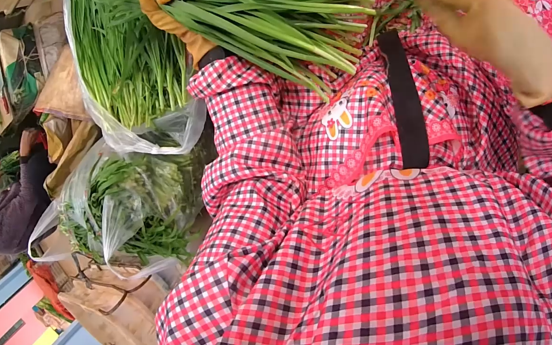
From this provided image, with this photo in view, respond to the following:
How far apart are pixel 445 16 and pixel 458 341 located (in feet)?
0.755

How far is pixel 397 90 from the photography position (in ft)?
1.001

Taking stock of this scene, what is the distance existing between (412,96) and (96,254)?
88.5 centimetres

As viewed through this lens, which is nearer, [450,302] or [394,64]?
[450,302]

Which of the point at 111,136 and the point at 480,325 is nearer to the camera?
the point at 480,325

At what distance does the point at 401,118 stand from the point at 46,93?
4.165 ft

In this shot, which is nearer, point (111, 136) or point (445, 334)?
point (445, 334)

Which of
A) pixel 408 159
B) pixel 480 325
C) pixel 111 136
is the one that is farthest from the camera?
pixel 111 136

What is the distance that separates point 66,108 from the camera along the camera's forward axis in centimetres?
83.9

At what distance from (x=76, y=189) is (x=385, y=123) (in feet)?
2.725

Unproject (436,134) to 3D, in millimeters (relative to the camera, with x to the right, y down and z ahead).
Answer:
(168, -36, 272)

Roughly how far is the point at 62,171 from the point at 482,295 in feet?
4.137

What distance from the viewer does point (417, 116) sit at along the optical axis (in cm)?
28.7

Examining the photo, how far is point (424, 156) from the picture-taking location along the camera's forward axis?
282 mm

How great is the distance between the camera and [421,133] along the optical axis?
0.924 ft

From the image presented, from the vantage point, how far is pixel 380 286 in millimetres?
150

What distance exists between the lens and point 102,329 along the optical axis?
90.9cm

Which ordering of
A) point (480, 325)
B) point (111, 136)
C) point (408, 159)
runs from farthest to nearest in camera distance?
point (111, 136), point (408, 159), point (480, 325)

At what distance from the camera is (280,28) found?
27.1 centimetres

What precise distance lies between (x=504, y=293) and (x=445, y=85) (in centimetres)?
26.4

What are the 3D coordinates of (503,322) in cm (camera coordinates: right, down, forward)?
(11.0, 7.8, 9.6)

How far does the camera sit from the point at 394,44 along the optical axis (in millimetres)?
316

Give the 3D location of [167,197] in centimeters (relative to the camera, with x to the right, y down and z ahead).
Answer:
(-24.2, 6.0, 62.3)
